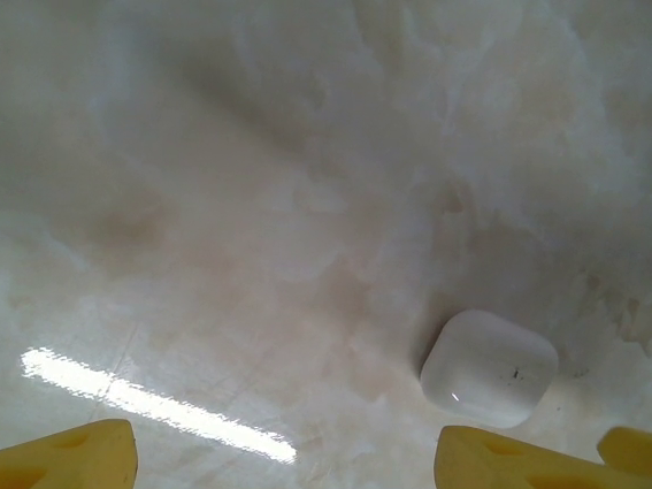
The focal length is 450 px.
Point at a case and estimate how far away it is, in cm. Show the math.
Location: (489, 368)
Opposite edges: (468, 416), (511, 322)
Size in pixels = √((511 − 468)² + (416 − 322)²) = 103 px
True size ≈ 4.3 cm
Depth = focal length × true size / size in pixels = 450 × 4.3 / 103 = 18.8 cm
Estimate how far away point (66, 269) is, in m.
0.133
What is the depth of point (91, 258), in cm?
13.5
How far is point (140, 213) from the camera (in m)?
0.135
